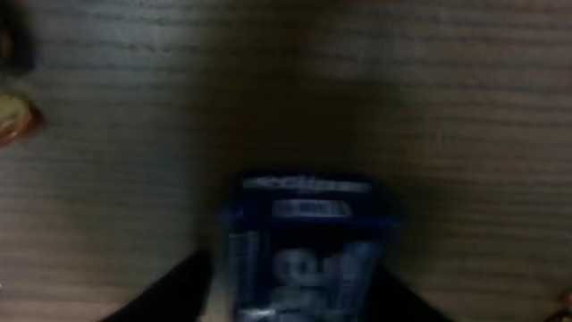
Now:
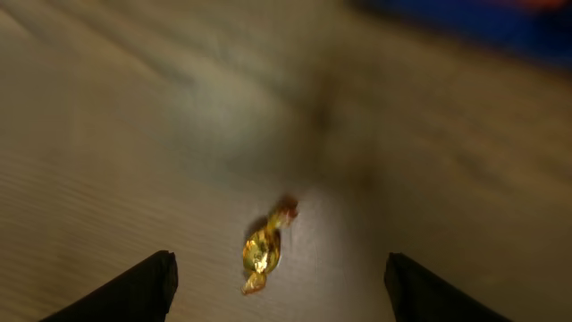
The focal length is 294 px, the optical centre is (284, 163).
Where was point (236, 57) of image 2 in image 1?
out of view
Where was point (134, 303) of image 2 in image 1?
on the gripper
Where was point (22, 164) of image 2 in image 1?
out of view
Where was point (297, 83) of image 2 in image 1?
out of view
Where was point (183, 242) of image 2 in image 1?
out of view
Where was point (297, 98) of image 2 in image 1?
out of view
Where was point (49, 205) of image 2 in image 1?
out of view
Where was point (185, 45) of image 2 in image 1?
out of view
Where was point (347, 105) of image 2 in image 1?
out of view
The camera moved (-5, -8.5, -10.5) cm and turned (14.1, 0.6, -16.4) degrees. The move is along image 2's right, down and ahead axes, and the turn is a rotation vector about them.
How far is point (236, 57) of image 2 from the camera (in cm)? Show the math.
In image 1: out of view, so can't triangulate
Depth ~ 15.9 cm
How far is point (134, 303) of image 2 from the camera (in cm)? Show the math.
In image 1: it moves with the camera, so can't triangulate
Depth ~ 7.0 cm
